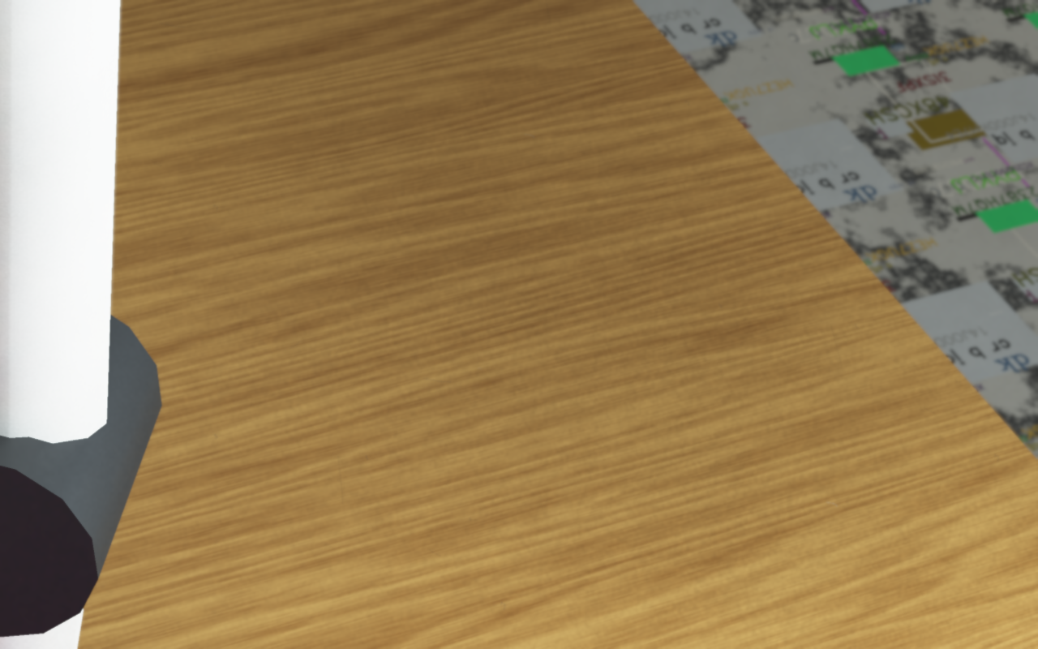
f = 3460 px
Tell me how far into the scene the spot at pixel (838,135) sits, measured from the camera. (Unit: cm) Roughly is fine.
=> 271 centimetres
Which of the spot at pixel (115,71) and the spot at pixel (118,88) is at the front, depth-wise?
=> the spot at pixel (115,71)
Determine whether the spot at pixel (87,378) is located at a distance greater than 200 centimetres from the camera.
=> no
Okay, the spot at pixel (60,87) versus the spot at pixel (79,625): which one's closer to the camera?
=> the spot at pixel (60,87)
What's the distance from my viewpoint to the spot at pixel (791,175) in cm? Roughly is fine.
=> 266 centimetres
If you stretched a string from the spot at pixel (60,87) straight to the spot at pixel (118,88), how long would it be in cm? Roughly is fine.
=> 55 centimetres
